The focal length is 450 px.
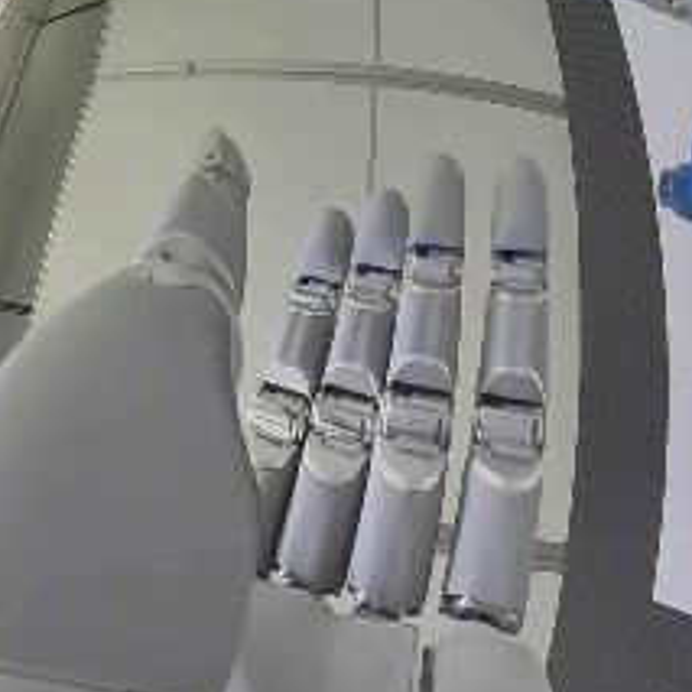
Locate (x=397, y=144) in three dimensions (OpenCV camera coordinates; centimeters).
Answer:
(13.6, -37.1, 101.6)

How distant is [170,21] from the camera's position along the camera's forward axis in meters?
1.09

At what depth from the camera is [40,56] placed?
5.098ft

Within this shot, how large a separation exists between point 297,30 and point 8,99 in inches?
61.61

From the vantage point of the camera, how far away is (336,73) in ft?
3.41

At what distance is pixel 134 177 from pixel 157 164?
0.07m

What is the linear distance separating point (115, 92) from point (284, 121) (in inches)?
21.32

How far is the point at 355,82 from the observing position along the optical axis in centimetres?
103.4

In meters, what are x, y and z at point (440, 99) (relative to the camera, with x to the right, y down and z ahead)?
(0.250, -0.462, 1.022)

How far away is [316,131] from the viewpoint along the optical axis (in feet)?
3.38

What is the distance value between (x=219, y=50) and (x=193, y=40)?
92 mm

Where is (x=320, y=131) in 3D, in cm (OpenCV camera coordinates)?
(-4.8, -41.3, 103.1)

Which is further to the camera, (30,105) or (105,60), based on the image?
(30,105)

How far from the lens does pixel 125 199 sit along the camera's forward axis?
41.40 inches

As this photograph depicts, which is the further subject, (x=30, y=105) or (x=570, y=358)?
(x=30, y=105)

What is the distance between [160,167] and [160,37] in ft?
1.17

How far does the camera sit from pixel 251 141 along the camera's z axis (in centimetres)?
103.6

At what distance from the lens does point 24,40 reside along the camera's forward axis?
157.7 centimetres

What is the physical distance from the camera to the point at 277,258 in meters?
1.01

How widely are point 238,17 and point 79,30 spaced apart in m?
1.10

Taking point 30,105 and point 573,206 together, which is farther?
point 30,105
